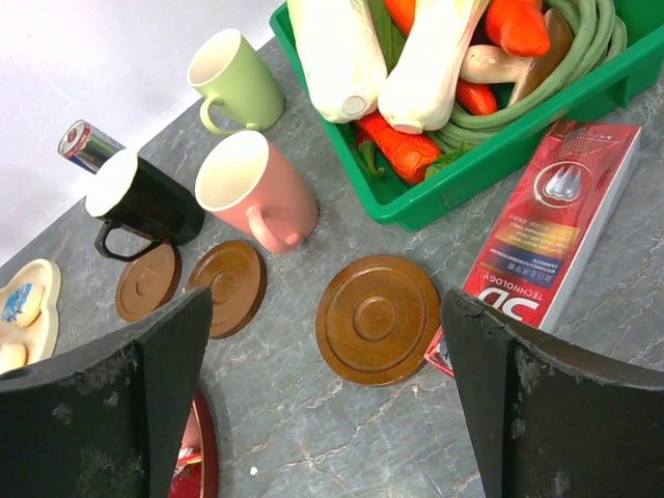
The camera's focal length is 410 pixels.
How far off is the spot at <78, 123> from whoever took this picture?
A. 51 cm
B. 77 cm
=> A. 51 cm
From this vantage point, how far off is the spot at <291, 47>?
A. 47 cm
B. 96 cm
C. 32 cm
D. 67 cm
=> A. 47 cm
Tell me how far into the scene the spot at <90, 427> sits, measured from the camera.
A. 7 cm
B. 25 cm
C. 14 cm
=> A. 7 cm
